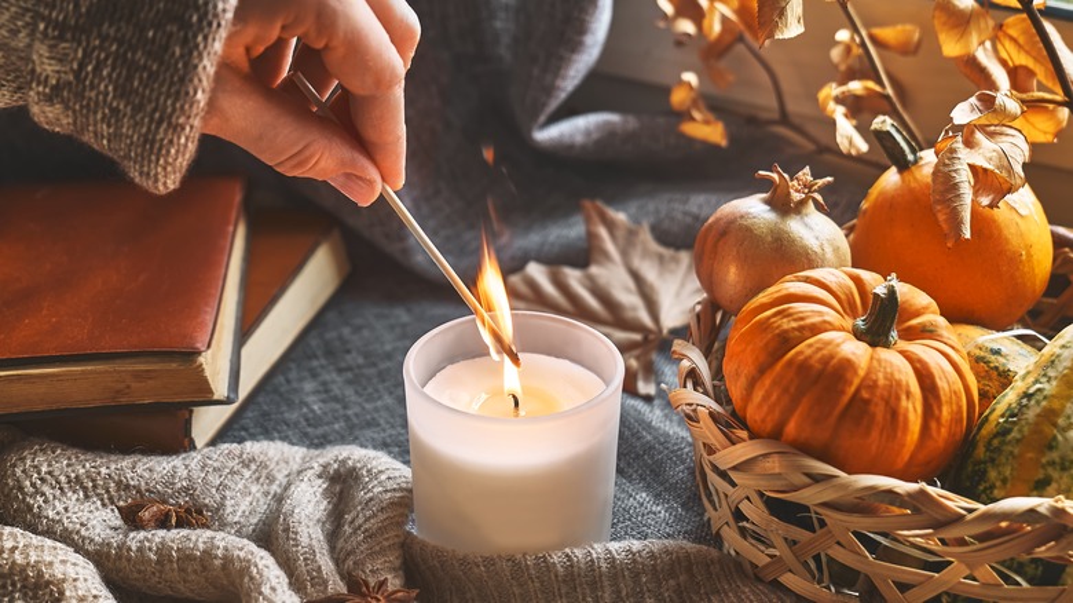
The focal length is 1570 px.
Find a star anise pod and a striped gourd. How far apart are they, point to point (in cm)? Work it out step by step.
Star anise pod: at (161, 515), depth ≈ 56.3 cm
Striped gourd: at (993, 360), depth ≈ 55.5 cm
Offset in the image plane ≈ 30.2 cm
Depth offset = 56.3 − 55.5 = 0.8 cm
Straight-line distance = √(offset in the image plane² + depth offset²) = √(30.2² + 0.8²) = 30.2 cm
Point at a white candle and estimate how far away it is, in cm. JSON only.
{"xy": [508, 450], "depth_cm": 52.7}
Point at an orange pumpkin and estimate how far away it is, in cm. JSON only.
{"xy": [853, 373], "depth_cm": 50.8}
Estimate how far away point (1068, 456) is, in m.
0.504
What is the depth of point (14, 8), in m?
0.489
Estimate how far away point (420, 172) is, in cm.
78.3
